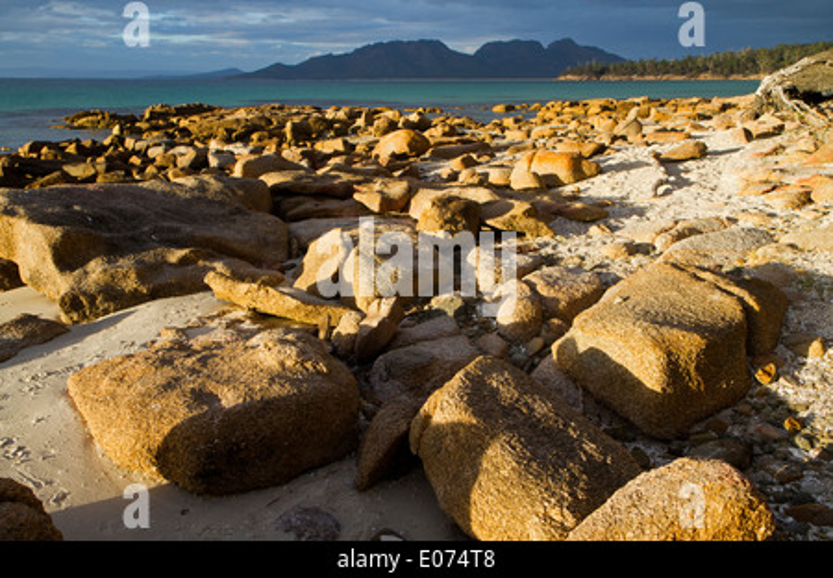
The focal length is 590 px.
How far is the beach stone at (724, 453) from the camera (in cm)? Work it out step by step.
Opposite edges: (689, 448), (750, 464)
Actual span ≈ 30.6 cm
Apparent span = √((750 - 689)² + (464 - 448)²) = 63 px
Depth = focal length · actual span / apparent span = 590 · 30.6 / 63 = 286.6 cm
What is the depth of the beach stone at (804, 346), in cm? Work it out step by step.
Opposite edges: (783, 341), (825, 349)
Actual span ≈ 25.8 cm
Apparent span = √((825 - 783)² + (349 - 341)²) = 43 px
Depth = focal length · actual span / apparent span = 590 · 25.8 / 43 = 354.0 cm
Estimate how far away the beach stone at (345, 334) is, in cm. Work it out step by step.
Opposite edges: (353, 310), (339, 356)
Actual span ≈ 33.6 cm
Apparent span = √((353 - 339)² + (356 - 310)²) = 48 px
Depth = focal length · actual span / apparent span = 590 · 33.6 / 48 = 413.0 cm
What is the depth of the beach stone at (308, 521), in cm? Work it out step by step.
Opposite edges: (276, 524), (340, 524)
Actual span ≈ 28.6 cm
Apparent span = 340 - 276 = 64 px
Depth = focal length · actual span / apparent span = 590 · 28.6 / 64 = 263.7 cm
